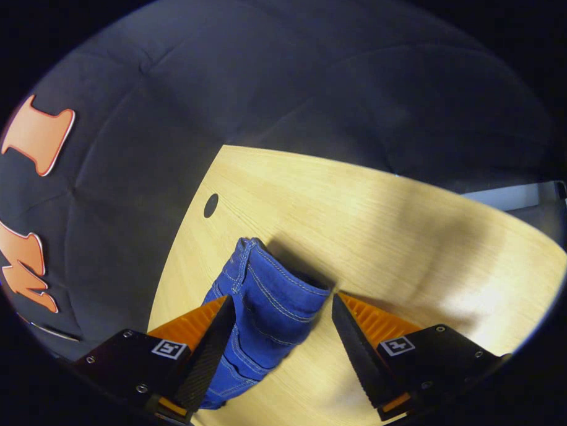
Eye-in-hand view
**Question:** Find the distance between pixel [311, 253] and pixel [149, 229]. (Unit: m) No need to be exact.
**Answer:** About 0.45 m

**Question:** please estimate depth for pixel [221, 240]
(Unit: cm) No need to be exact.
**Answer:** About 32 cm

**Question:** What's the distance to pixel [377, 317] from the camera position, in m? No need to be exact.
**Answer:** About 0.10 m

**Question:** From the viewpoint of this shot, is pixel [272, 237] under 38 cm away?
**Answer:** Yes

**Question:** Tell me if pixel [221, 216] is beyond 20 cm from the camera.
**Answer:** Yes

